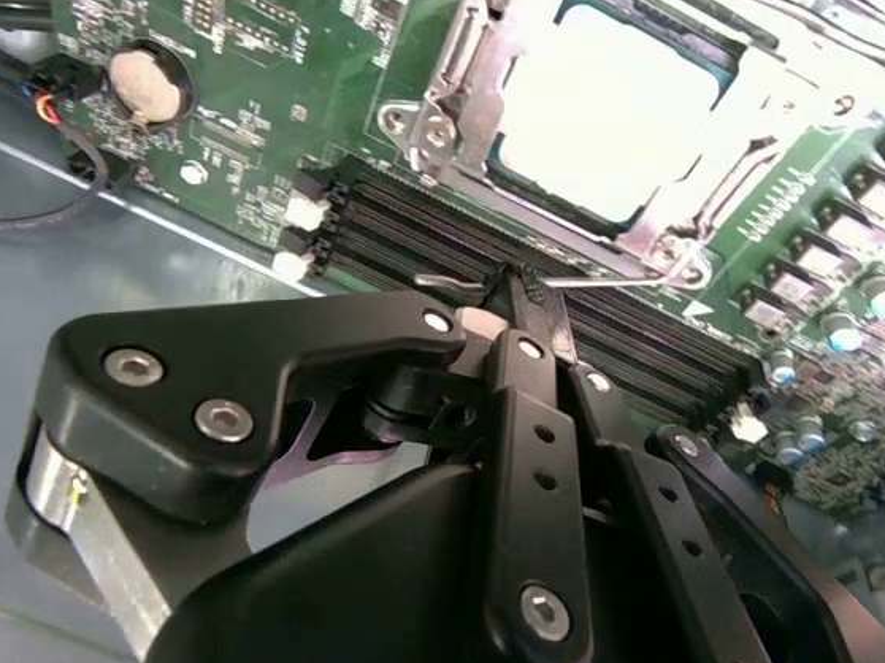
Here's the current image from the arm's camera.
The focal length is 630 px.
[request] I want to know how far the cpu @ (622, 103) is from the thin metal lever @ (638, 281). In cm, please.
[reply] Close to 5.1 centimeters.
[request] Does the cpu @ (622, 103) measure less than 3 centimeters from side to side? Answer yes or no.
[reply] no
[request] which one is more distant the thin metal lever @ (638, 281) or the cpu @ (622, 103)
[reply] The thin metal lever is more distant.
